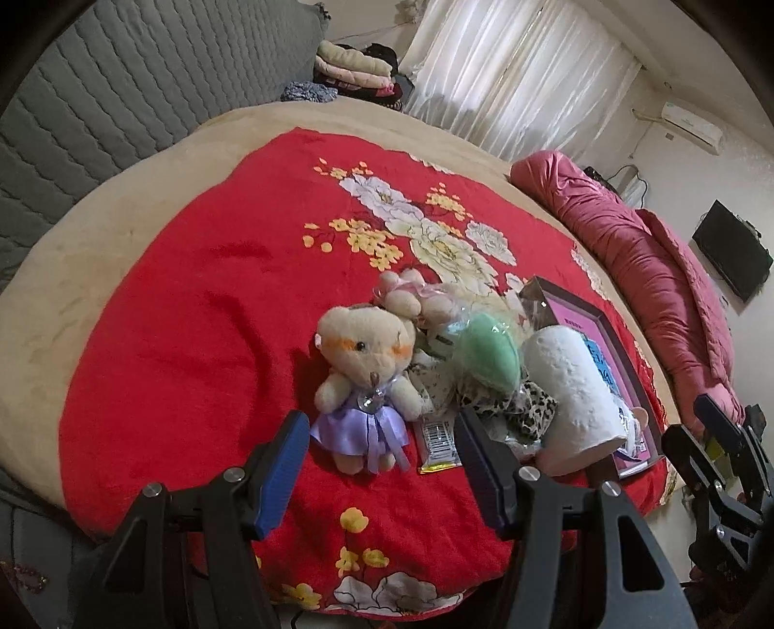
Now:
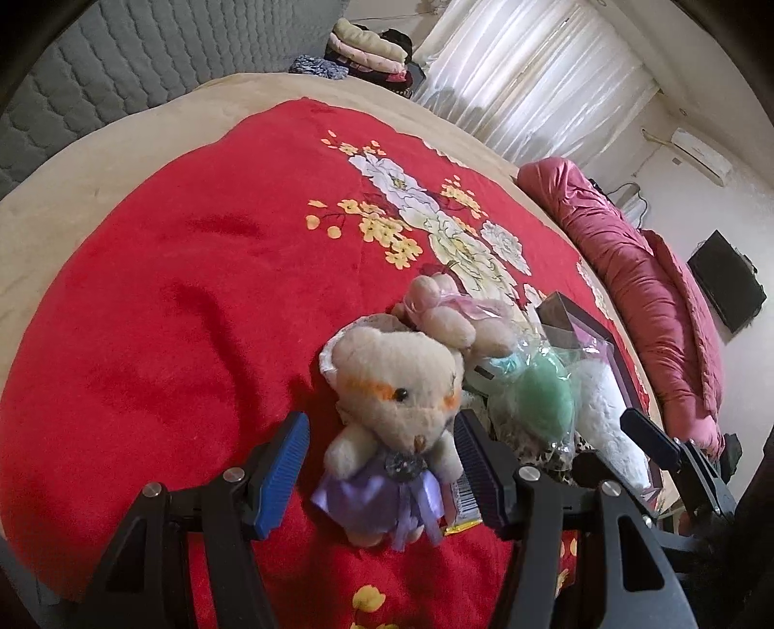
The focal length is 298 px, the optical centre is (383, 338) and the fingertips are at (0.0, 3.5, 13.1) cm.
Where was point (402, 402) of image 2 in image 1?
[361, 350]
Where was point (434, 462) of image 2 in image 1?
[395, 401]
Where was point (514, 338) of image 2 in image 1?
[453, 306]
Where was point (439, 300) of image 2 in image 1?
[395, 286]
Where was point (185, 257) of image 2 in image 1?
[210, 276]
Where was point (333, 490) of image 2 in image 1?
[322, 422]
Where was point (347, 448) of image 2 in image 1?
[328, 388]
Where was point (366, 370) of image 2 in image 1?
[338, 333]
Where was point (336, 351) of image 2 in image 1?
[320, 325]
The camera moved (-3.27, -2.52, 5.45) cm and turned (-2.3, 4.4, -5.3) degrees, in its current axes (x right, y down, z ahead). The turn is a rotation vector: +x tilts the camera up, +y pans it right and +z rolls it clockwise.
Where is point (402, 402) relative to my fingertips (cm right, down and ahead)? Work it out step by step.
Match in image 1: (361, 350)
Lens distortion: small
Without the rotation = (361, 350) rotated by (2.3, -4.4, 5.3) degrees = (337, 335)
Shift in y = 335 - 402 = -67 px
Pixels from centre = 335 - 338 = -3 px
Depth = (focal length * move down - pixels from centre * move ahead) / shift = (298 * (-2.52) - (-3) * 5.45) / (-67) = (-750.96 - (-16.35)) / (-67) = -734.61 / (-67) = 11.0 cm
Right of the camera = (x - centre x) * depth / focal length = (402 - 383) * 11.0 / 298 = 0.7 cm
Down from the camera = (y - centre y) * depth / focal length = (402 - 338) * 11.0 / 298 = 2.4 cm
Offset = (right, down, depth) - fingertips = (0.7, 2.4, 11.0) - (0.0, 3.5, 13.1) = (0.7, -1.1, -2.1) cm
Between the fingers? maybe
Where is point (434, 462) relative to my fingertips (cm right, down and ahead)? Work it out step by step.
Match in image 1: (395, 401)
Lens distortion: too large to triangulate
Depth by eye ≈ 12.1 cm
Right of the camera ≈ 2.2 cm
Down from the camera ≈ 5.4 cm
Offset = (right, down, depth) - fingertips = (2.2, 5.4, 12.1) - (0.0, 3.5, 13.1) = (2.2, 1.9, -1.0) cm
Between the fingers? maybe
